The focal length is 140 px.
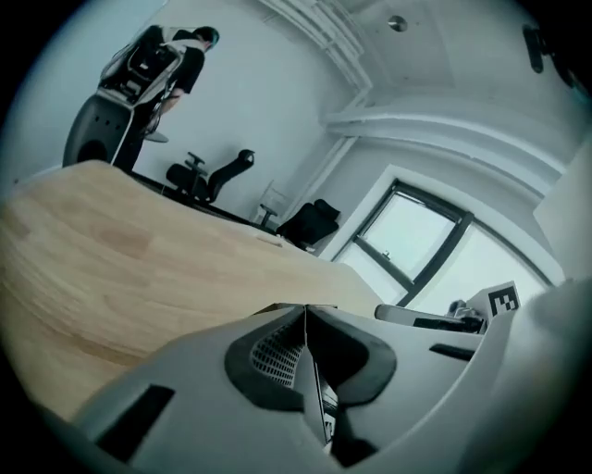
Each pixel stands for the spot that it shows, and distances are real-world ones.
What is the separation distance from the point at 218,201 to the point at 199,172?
0.807 m

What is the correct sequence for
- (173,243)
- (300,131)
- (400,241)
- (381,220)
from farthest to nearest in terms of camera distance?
1. (300,131)
2. (381,220)
3. (400,241)
4. (173,243)

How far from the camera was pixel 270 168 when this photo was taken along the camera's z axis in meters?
1.950

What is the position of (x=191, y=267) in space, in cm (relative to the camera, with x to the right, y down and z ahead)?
(-20.8, 5.8, 23.0)

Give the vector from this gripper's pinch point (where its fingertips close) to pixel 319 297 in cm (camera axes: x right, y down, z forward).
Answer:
(5.5, 13.8, 30.9)

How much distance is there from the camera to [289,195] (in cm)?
231.9

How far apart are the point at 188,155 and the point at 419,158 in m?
2.675

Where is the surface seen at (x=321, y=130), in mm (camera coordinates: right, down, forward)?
(346, -1703, 1903)

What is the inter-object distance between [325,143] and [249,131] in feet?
3.975

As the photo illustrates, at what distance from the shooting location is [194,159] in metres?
1.351

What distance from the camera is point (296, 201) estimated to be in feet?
6.703

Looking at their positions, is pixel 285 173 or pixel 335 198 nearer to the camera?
pixel 335 198

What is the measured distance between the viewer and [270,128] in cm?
162.3

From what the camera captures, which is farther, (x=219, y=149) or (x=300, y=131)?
(x=300, y=131)

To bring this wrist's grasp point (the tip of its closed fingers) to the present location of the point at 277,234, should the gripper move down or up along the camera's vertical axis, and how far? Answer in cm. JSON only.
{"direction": "up", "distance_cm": 7.9}

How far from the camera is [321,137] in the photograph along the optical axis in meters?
1.972

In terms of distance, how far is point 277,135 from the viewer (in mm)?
1717

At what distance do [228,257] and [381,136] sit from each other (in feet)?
6.076

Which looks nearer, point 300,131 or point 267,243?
point 267,243

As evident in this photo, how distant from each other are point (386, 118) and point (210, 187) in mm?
2017

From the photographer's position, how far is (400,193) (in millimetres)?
1466

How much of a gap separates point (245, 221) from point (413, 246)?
228.9 centimetres

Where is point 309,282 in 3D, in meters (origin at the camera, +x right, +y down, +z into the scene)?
(0.033, 0.155, 0.458)

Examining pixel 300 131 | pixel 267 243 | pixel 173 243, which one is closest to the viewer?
pixel 173 243

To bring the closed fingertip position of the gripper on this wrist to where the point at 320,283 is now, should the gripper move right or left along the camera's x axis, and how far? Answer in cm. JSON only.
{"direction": "right", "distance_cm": 6.9}

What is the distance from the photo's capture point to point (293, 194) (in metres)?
2.331

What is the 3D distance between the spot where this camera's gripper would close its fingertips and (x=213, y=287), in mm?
210
